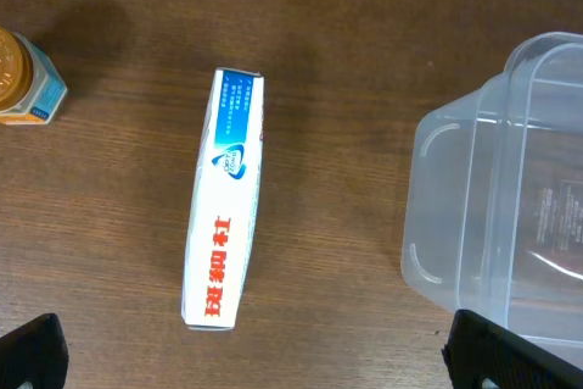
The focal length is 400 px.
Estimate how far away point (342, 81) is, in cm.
24.3
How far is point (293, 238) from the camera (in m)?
0.240
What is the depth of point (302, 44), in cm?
24.1
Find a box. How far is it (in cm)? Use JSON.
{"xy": [225, 196], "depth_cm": 18.7}
